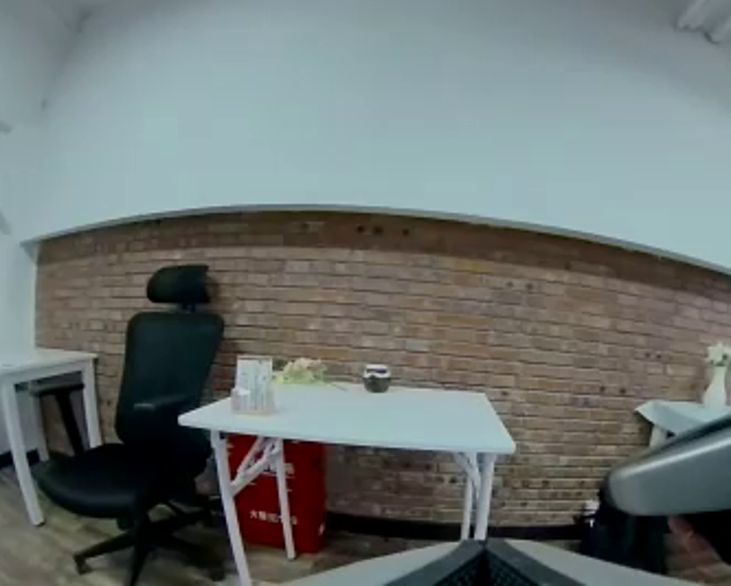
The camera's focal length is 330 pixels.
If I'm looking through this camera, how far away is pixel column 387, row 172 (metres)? 1.342 metres
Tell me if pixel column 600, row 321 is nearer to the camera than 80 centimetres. no
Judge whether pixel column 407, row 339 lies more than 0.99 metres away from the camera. yes
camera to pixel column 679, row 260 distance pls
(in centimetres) 104.6 centimetres
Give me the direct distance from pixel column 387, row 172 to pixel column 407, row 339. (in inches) 26.2 inches
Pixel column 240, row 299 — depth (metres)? 1.584 metres
